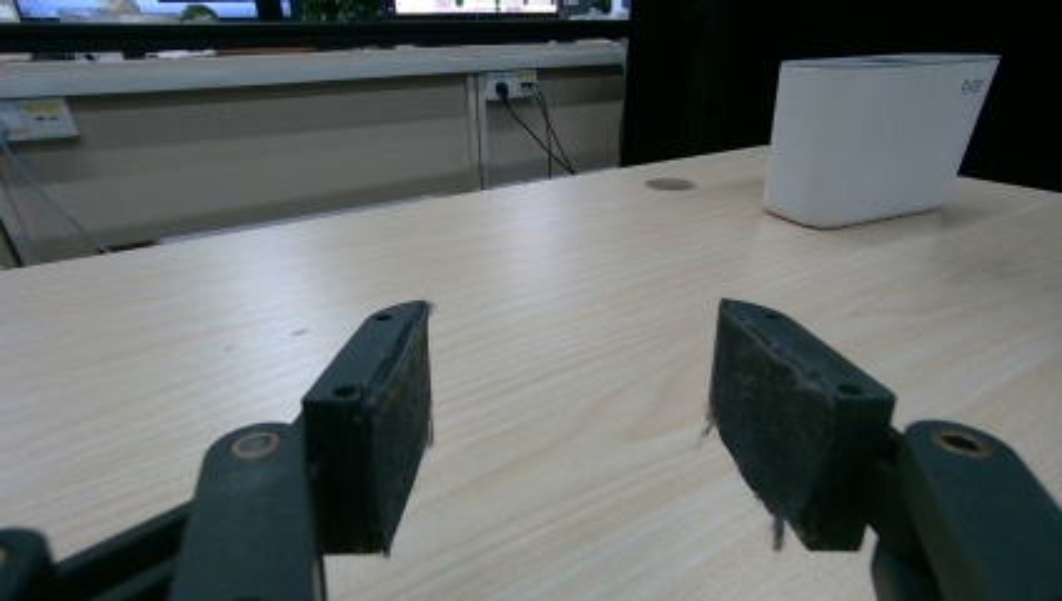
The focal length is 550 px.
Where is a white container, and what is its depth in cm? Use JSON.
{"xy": [875, 113], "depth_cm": 36.1}
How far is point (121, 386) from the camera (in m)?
0.234
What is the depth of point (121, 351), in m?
0.260
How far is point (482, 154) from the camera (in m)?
1.688
